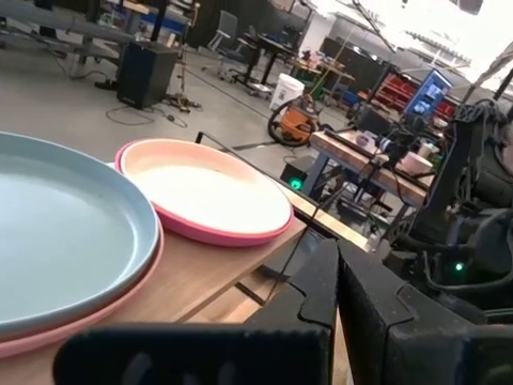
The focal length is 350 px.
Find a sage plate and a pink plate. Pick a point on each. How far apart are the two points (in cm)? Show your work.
Sage plate: at (39, 246), depth ≈ 21.2 cm
Pink plate: at (208, 193), depth ≈ 39.7 cm
Gap in the image plane ≈ 6.3 cm
Depth gap = 39.7 - 21.2 = 18.5 cm
Total distance = √(gap in the image plane² + depth gap²) = √(6.3² + 18.5²) = 19.5 cm
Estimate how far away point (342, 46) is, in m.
4.981
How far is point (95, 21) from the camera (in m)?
3.227
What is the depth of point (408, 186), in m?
1.665
